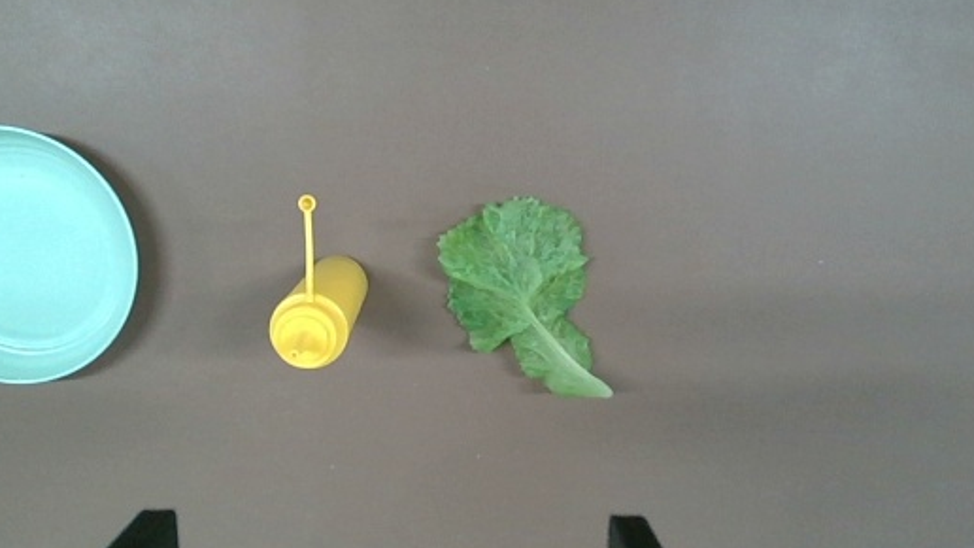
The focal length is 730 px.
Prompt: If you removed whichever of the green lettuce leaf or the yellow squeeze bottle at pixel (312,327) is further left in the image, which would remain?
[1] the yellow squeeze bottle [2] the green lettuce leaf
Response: 2

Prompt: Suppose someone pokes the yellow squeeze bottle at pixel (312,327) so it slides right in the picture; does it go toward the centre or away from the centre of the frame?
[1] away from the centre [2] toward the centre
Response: 2

